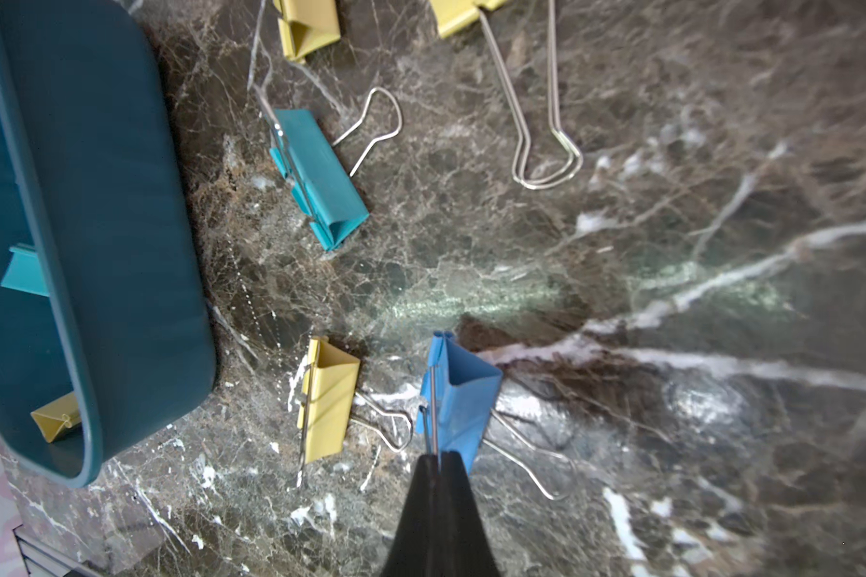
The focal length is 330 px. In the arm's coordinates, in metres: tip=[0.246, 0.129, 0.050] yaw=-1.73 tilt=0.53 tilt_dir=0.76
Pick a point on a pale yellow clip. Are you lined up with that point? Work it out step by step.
Pale yellow clip: at (55, 417)
Spot straight below the gripper: (458, 438)
Offset right in the picture ≈ -0.242 m
Offset up in the picture ≈ -0.037 m, ignoring height (the point only appears above the landing spot because of the viewpoint)
Picture right, in the arm's axes = (cos(yaw), sin(yaw)) = (cos(-1.73), sin(-1.73)) = (-0.159, -0.987)
Picture up, in the arm's axes = (-sin(yaw), cos(yaw)) = (0.987, -0.159)
Move = offset right × picture right + offset up × picture up = -0.242 × (-0.159, -0.987) + (-0.037) × (0.987, -0.159) = (0.002, 0.245) m
New position = tip + move = (0.246, 0.129) + (0.002, 0.245) = (0.248, 0.374) m
Length of the move = √(0.002² + 0.245²) = 0.245 m
Lined up (within 0.02 m)? 0.245 ≥ 0.02, so no
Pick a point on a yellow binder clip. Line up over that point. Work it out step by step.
Yellow binder clip: at (328, 385)
Spot straight below the gripper: (458, 438)
Offset right in the picture ≈ -0.064 m
Offset up in the picture ≈ 0.003 m
Picture right, in the arm's axes = (cos(yaw), sin(yaw)) = (cos(-1.73), sin(-1.73)) = (-0.159, -0.987)
Picture up, in the arm's axes = (-sin(yaw), cos(yaw)) = (0.987, -0.159)
Move = offset right × picture right + offset up × picture up = -0.064 × (-0.159, -0.987) + 0.003 × (0.987, -0.159) = (0.013, 0.063) m
New position = tip + move = (0.246, 0.129) + (0.013, 0.063) = (0.259, 0.192) m
Length of the move = √(0.013² + 0.063²) = 0.064 m
Lined up before the move (within 0.02 m)? 0.064 ≥ 0.02, so no
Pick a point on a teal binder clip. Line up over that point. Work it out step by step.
Teal binder clip: at (303, 156)
Spot straight below the gripper: (458, 438)
Offset right in the picture ≈ -0.069 m
Offset up in the picture ≈ 0.093 m
Picture right, in the arm's axes = (cos(yaw), sin(yaw)) = (cos(-1.73), sin(-1.73)) = (-0.159, -0.987)
Picture up, in the arm's axes = (-sin(yaw), cos(yaw)) = (0.987, -0.159)
Move = offset right × picture right + offset up × picture up = -0.069 × (-0.159, -0.987) + 0.093 × (0.987, -0.159) = (0.103, 0.053) m
New position = tip + move = (0.246, 0.129) + (0.103, 0.053) = (0.349, 0.182) m
Length of the move = √(0.103² + 0.053²) = 0.116 m
Lined up before the move (within 0.02 m)? 0.116 ≥ 0.02, so no
